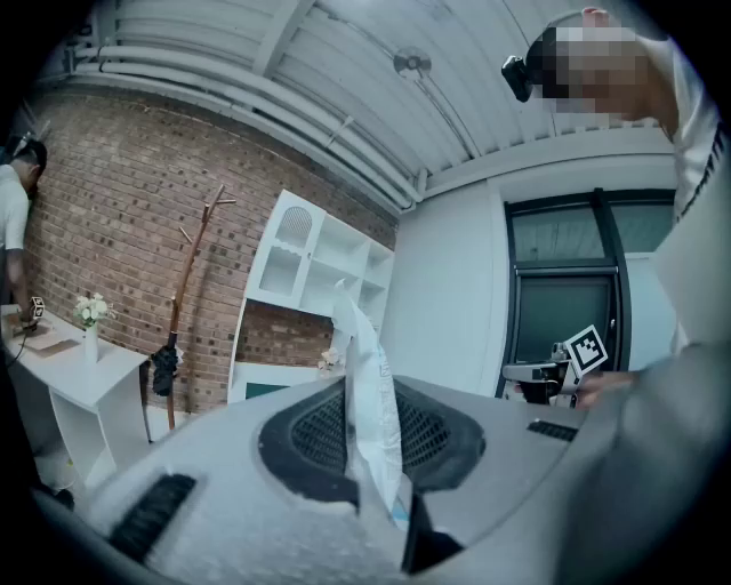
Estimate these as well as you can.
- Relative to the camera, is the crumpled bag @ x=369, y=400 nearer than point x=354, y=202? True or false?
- true
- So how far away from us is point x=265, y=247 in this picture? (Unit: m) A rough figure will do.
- 0.83 metres
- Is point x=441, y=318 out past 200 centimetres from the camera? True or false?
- false
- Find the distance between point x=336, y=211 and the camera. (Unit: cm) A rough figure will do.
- 148 centimetres
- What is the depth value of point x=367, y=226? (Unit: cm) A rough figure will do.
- 172 centimetres
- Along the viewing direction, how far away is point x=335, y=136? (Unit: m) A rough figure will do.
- 1.09 metres
